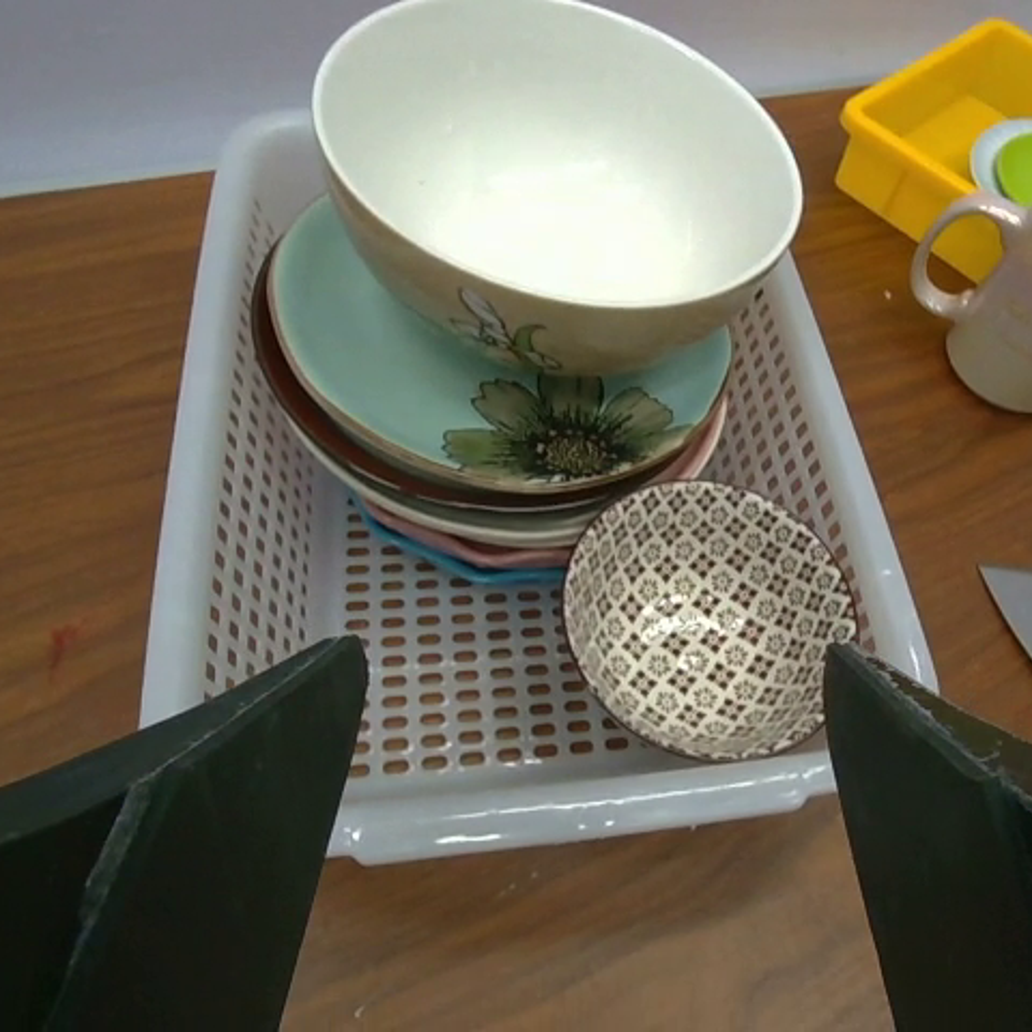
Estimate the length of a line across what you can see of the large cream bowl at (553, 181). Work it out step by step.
True size ≈ 17.8 cm
Opposite edges: (336, 42), (747, 302)
Apparent size = √((747 − 336)² + (302 − 42)²) = 486 px
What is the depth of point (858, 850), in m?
0.126
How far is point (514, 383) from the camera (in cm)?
35.5
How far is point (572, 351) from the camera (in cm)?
29.1
